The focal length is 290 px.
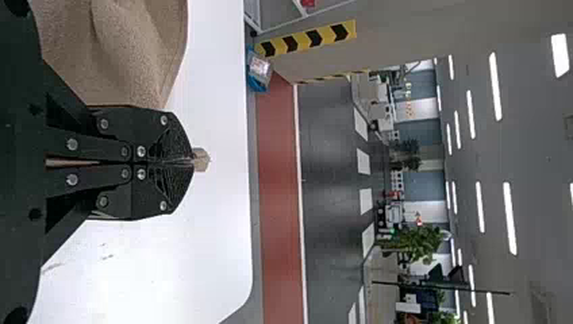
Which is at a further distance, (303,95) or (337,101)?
(337,101)

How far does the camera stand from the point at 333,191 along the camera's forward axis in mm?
4398

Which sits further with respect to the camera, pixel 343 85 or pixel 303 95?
pixel 343 85

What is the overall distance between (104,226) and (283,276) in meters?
2.491

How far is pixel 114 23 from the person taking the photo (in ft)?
0.953

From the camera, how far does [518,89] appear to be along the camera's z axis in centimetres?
442.5

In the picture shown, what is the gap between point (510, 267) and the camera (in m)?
5.379

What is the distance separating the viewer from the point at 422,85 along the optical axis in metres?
13.014

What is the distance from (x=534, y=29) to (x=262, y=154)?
7.189 feet

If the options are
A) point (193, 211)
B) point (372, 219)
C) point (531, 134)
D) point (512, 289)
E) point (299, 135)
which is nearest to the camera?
point (193, 211)

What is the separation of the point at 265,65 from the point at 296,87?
1.110m

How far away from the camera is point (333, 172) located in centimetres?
448.5

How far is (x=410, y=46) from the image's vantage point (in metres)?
2.268

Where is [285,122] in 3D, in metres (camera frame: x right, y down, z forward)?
(-0.050, -0.384, 2.926)

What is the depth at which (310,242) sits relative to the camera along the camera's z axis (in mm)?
3304

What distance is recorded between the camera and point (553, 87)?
3.404 meters

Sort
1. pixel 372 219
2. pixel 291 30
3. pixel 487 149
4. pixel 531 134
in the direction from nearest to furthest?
pixel 291 30
pixel 531 134
pixel 487 149
pixel 372 219

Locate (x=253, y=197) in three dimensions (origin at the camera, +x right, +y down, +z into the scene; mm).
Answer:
(-283, 279, 2217)

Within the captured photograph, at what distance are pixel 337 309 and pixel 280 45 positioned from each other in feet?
11.612

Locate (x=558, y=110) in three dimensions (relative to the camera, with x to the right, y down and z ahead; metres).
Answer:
(3.059, -0.580, 3.325)

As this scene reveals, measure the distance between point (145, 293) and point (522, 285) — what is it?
637.3 centimetres

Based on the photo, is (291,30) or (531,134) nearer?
(291,30)

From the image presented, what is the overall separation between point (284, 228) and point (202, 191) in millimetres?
2329
